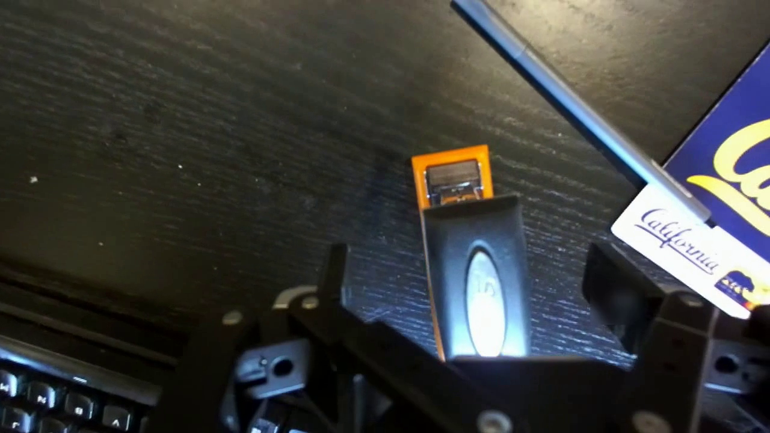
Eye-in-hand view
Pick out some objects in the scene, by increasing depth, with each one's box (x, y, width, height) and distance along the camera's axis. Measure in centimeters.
- black and orange stapler: [411, 146, 119, 214]; 13.6 cm
- gray pen: [452, 0, 261, 225]; 19.6 cm
- blue and yellow card: [612, 46, 158, 272]; 20.5 cm
- black keyboard: [0, 361, 150, 72]; 22.2 cm

